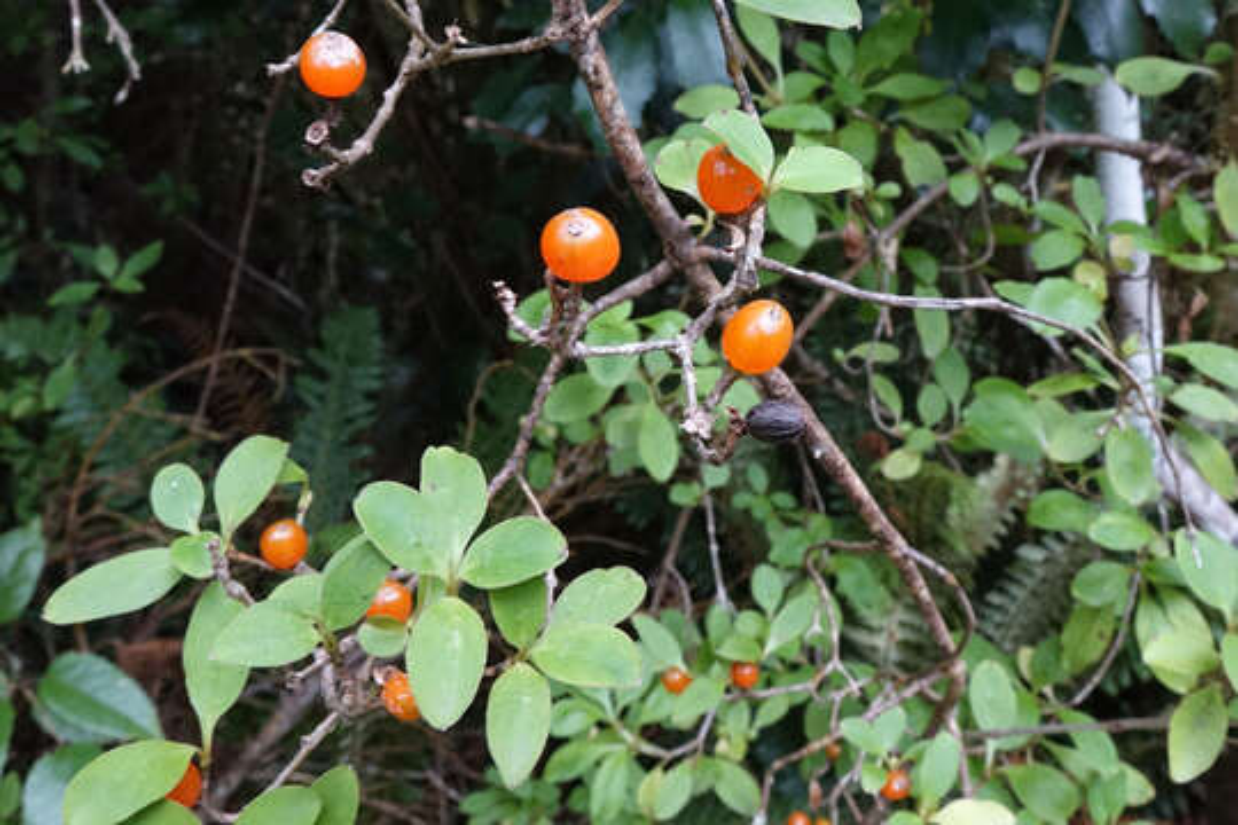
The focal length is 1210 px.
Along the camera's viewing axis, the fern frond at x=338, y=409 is 51.5 cm out.
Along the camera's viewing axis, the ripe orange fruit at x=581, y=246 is 17.2 cm out.
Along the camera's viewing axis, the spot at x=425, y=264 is 57.3 cm out.
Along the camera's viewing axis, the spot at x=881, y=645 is 41.3 cm out.
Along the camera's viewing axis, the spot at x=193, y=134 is 69.1 cm out.
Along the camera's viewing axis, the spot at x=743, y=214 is 18.7 cm out.
